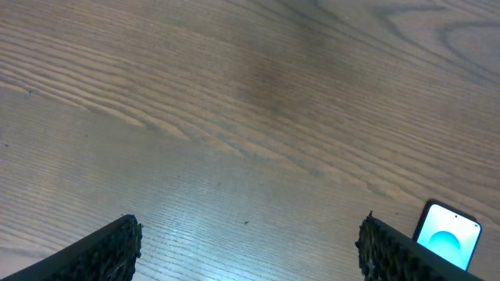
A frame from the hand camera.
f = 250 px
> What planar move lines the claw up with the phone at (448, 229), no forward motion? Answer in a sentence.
I'd say 10.0 in to the right and 6.8 in down.
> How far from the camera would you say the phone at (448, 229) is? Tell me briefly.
12.8 in from the camera.
